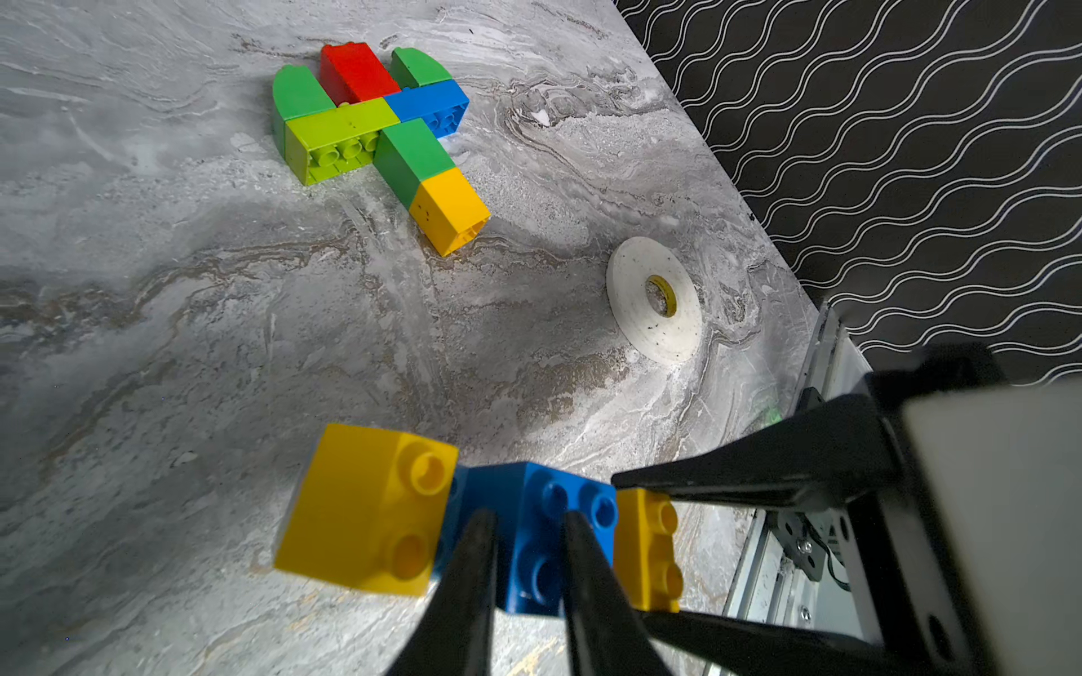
Were the yellow lego brick at pixel column 369, row 501 exchanged with an item placed at the very middle of the picture, in which direction, left or right, would the yellow lego brick at pixel column 369, row 501 be carried? Answer: right
If the yellow lego brick at pixel column 369, row 501 were turned to face the white tape roll, would it be facing to the right or left in the photo? Answer: right
To drag a selection box from the center of the yellow lego brick at pixel column 369, row 501 to the center of the blue brick at pixel column 437, row 102 in top-origin pixel coordinates, would the y displacement be negative or positive? Answer: negative
Would a student be correct in claiming the camera is closer to the yellow lego brick at pixel column 369, row 501 than to the white tape roll? Answer: yes
If the white tape roll is ranked as more distant from the camera than the yellow lego brick at pixel column 369, row 501, is that ranking wrong or correct? Answer: correct
The arm must reach the blue brick at pixel column 437, row 102, starting from the white tape roll; which direction across the image is that, left or right? Answer: left
